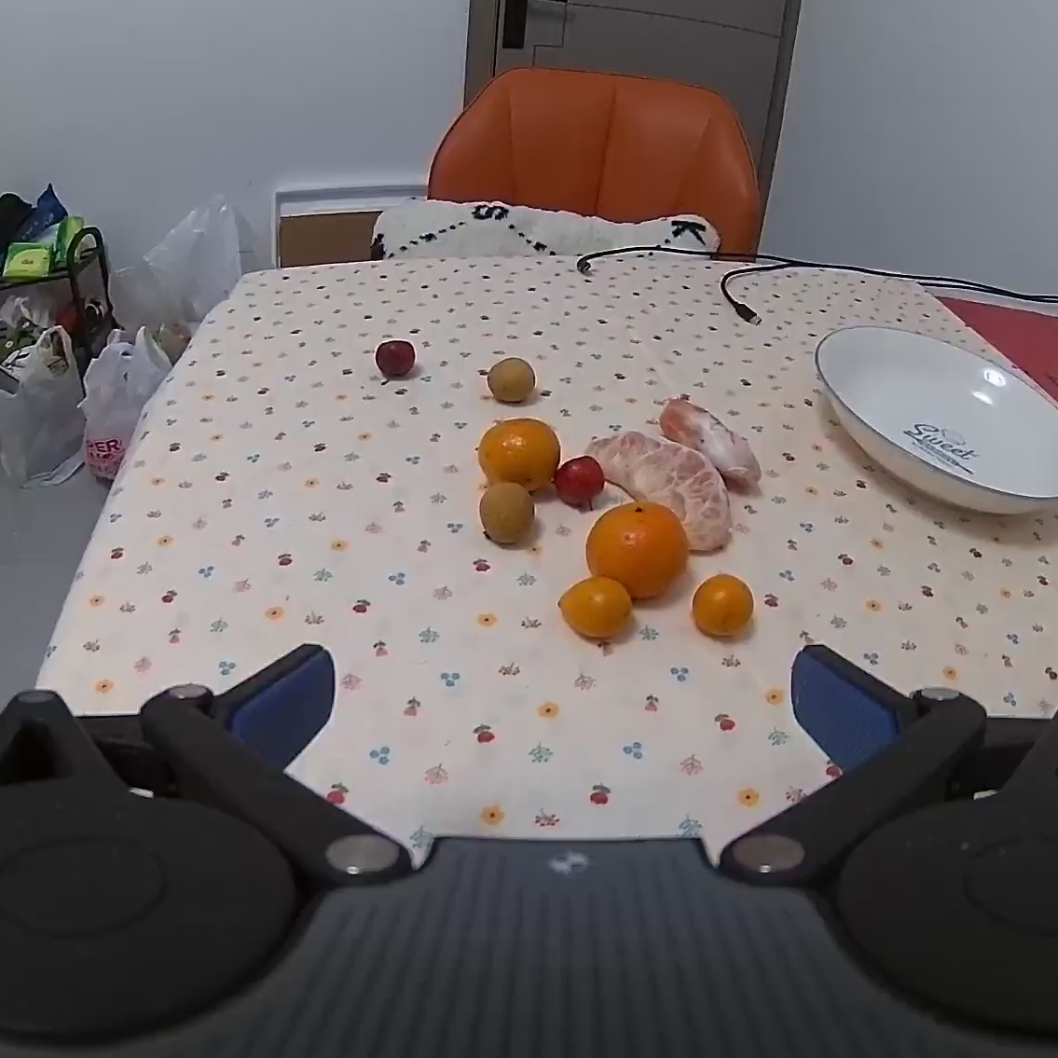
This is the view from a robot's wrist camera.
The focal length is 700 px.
Q1. The white bowl at (948, 421) never gets reached by a sideways scan starting at the image centre if the scan goes which way, left or right?
A1. left

Q2. Is the right half of the image free of the white bowl at (948, 421)?
A2. no

